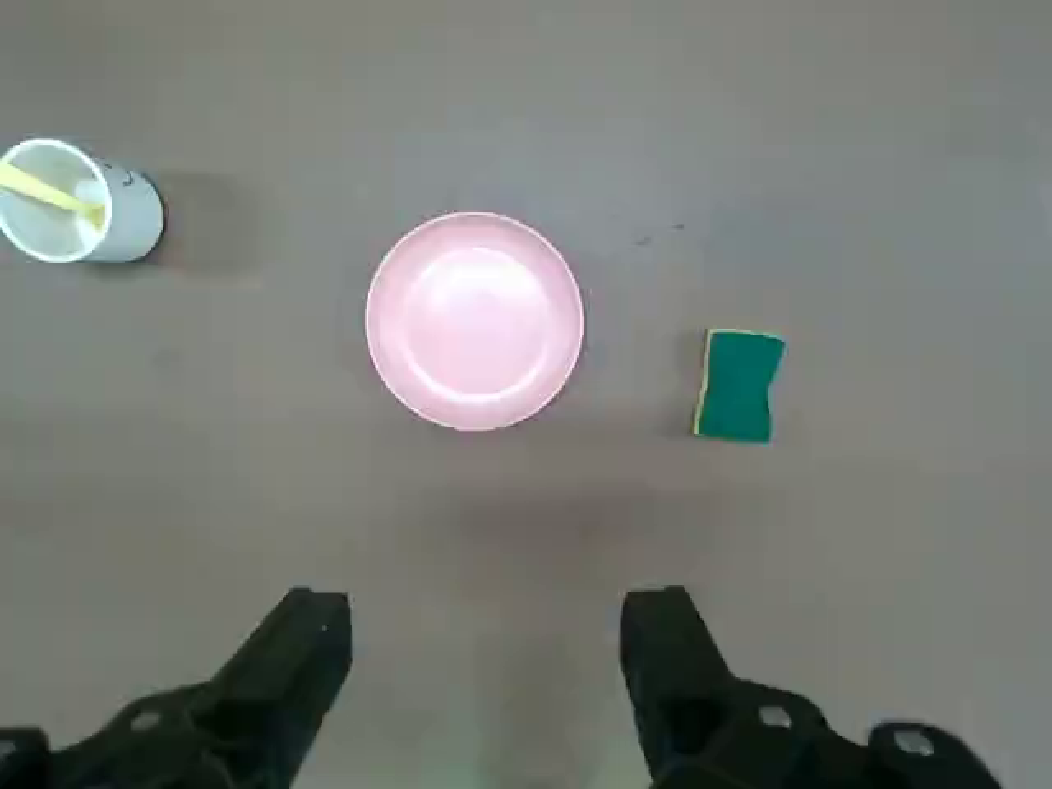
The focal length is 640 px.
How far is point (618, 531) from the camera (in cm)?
63.4
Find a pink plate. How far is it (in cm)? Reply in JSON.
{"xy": [472, 308], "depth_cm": 59.5}
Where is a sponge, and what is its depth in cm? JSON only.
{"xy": [740, 360], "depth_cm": 58.8}
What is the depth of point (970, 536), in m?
0.634
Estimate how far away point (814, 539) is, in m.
0.635
